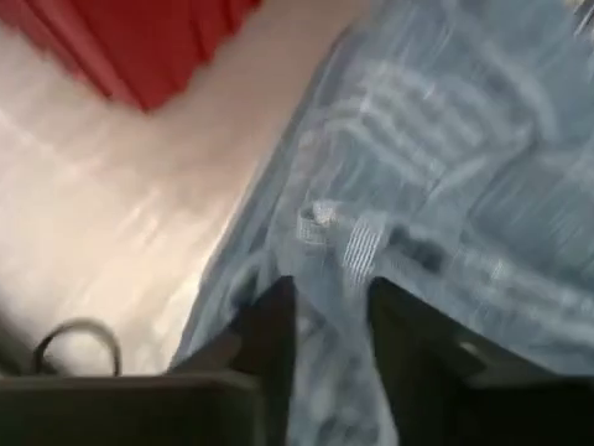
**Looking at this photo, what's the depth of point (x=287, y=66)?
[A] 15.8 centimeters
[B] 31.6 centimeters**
[B]

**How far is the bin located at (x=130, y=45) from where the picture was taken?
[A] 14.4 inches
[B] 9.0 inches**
[B]

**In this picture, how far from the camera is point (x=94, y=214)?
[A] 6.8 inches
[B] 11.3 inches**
[B]

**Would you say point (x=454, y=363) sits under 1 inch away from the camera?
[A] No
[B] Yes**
[A]

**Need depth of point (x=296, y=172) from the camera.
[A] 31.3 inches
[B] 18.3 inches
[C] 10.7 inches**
[C]

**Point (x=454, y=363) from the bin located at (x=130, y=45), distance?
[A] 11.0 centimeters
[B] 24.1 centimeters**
[B]

